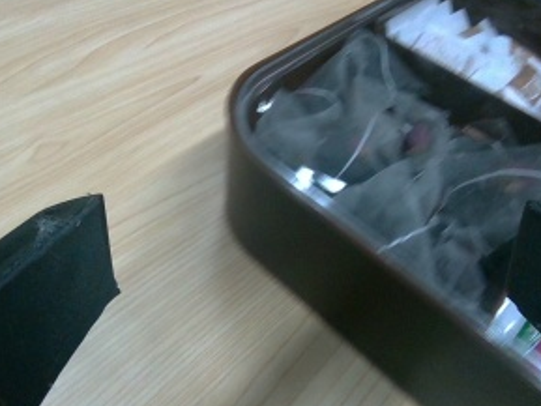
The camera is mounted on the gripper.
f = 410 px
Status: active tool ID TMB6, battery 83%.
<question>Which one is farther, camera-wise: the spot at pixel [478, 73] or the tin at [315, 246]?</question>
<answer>The spot at pixel [478, 73].</answer>
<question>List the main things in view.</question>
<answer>Dark open container, sheer pouches with strings, white packets, wood-grain surface, dark gripper fingers</answer>
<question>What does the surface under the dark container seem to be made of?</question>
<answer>Wood or wood-effect laminate</answer>
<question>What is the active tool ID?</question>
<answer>TMB6</answer>
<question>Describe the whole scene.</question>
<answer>A dark, open container with rounded corners sits on a light surface with a wood grain. Inside it are sheer, mesh-like pouches with pale strings, and some white packets sit in a separate section. Dark gripper fingers show at the left and right edges, and the picture is a little blurry.</answer>
